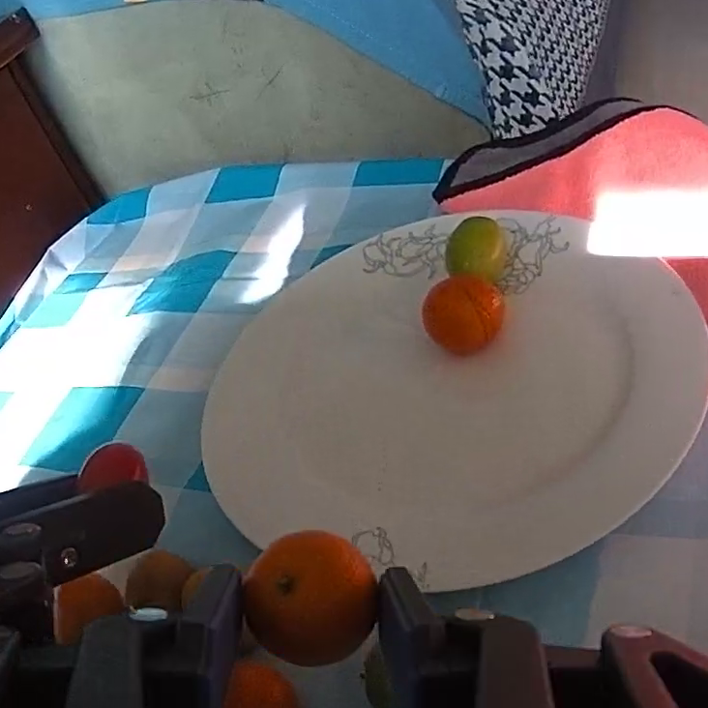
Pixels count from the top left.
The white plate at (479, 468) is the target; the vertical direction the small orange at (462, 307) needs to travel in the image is down.
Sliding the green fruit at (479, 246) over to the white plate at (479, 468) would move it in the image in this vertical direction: down.
